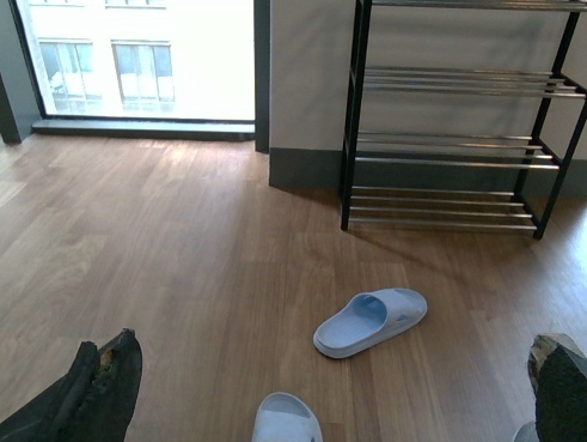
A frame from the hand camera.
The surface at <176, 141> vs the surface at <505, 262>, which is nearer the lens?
surface at <505, 262>
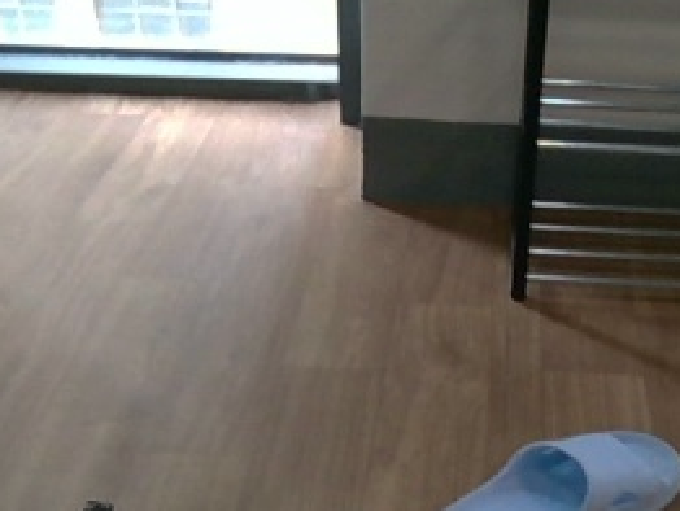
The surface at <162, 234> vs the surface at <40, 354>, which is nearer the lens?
surface at <40, 354>
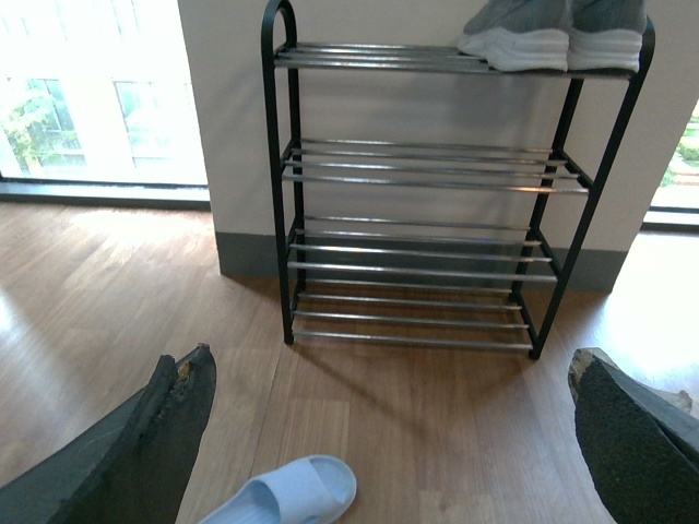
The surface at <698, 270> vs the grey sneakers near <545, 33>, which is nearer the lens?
grey sneakers near <545, 33>
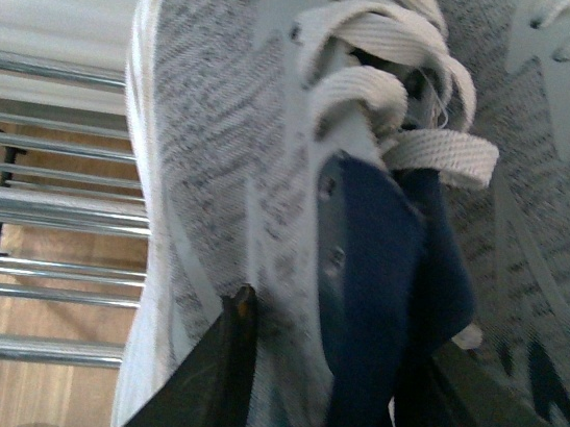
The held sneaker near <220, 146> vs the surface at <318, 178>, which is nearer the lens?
surface at <318, 178>
